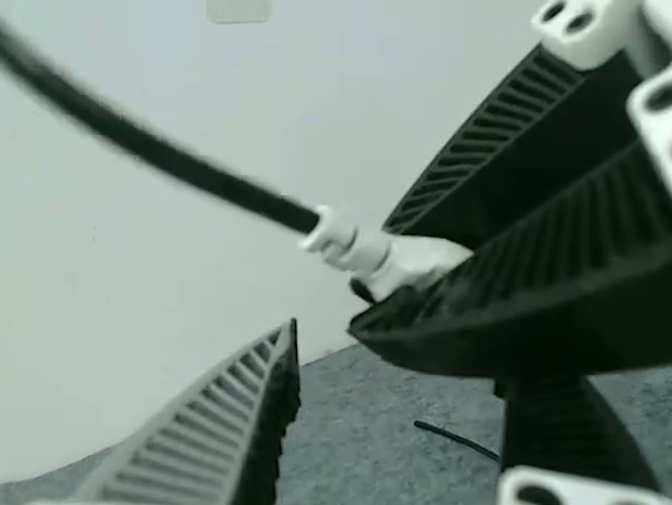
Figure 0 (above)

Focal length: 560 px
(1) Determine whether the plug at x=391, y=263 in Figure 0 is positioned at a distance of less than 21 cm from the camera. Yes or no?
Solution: Yes.
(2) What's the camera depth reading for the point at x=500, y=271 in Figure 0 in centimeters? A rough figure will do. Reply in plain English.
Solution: Roughly 9 cm.
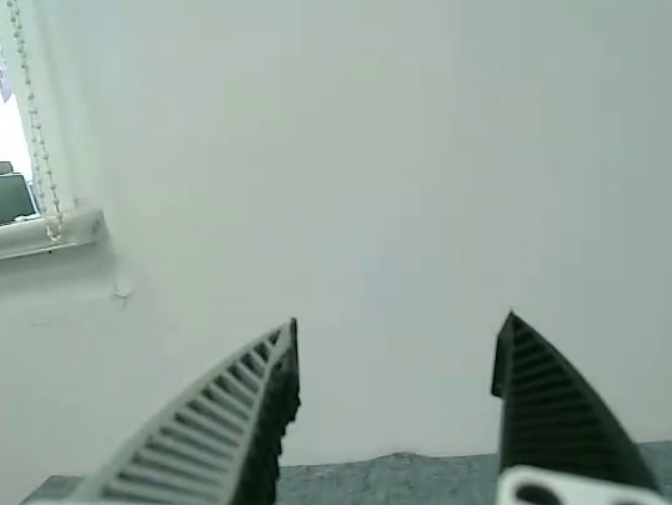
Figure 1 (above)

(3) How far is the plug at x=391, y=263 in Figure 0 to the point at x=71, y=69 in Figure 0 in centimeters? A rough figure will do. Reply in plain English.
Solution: I get 41 cm.
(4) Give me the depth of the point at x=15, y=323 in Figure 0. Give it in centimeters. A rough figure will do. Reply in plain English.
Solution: The point at x=15, y=323 in Figure 0 sits about 46 cm away.
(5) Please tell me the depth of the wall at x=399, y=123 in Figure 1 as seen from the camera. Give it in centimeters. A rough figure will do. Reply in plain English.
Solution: Maybe 47 cm.
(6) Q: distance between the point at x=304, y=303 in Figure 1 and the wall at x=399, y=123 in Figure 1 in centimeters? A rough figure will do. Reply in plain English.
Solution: They're about 18 cm apart.
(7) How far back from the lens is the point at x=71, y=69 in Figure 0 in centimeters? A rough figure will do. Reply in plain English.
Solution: The camera is 44 cm from the point at x=71, y=69 in Figure 0.
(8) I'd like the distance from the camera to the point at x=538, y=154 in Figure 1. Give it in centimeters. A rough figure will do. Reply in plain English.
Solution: Somewhere near 45 cm.
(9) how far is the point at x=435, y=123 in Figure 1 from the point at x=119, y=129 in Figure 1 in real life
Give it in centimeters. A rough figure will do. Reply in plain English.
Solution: That's roughly 28 cm.
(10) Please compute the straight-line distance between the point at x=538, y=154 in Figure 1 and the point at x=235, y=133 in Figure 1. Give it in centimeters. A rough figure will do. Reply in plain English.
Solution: My estimate is 26 cm.
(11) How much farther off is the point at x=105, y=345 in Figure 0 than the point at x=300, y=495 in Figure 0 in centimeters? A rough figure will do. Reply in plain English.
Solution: Roughly 9 cm.
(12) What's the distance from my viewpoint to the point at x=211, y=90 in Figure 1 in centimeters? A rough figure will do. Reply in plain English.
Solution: Estimated at 49 cm.
